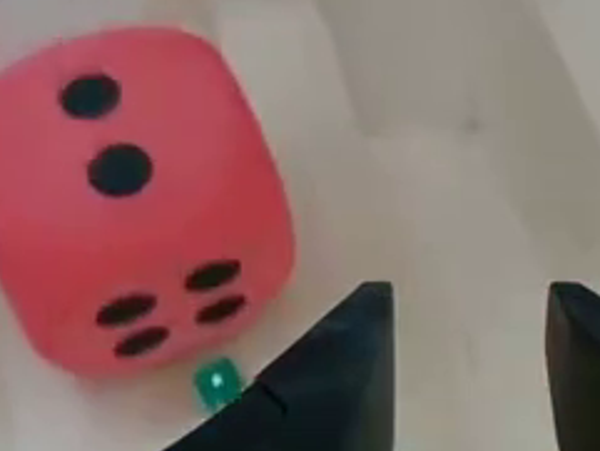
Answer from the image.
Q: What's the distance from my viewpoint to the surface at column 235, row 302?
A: About 263 mm.
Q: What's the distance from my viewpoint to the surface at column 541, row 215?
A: About 311 mm.
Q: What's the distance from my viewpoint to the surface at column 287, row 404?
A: About 71 mm.
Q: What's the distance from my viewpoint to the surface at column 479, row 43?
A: About 354 mm.
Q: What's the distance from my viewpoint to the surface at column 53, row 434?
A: About 279 mm.
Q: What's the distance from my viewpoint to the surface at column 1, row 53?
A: About 356 mm.
